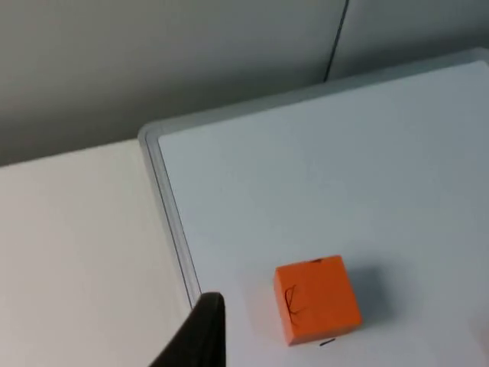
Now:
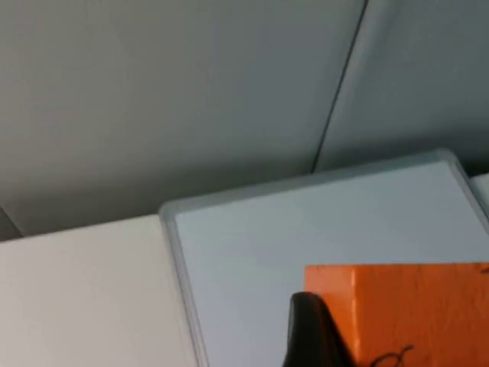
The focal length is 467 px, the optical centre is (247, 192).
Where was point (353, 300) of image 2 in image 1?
moved
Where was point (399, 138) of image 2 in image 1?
[428, 35]
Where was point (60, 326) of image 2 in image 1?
[24, 276]
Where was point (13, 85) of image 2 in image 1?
out of view
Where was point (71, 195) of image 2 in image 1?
[30, 121]
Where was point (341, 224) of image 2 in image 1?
[363, 141]
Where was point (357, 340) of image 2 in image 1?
moved
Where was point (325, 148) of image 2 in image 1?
[339, 54]
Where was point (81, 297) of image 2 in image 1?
[48, 241]
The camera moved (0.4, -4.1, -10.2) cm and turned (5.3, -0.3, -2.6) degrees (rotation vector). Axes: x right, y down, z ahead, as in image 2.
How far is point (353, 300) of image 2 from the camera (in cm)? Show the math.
In image 1: it moved, so can't triangulate
Depth by eye ≈ 9.8 cm
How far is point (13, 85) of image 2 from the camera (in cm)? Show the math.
In image 1: out of view, so can't triangulate
Depth by eye ≈ 42.7 cm
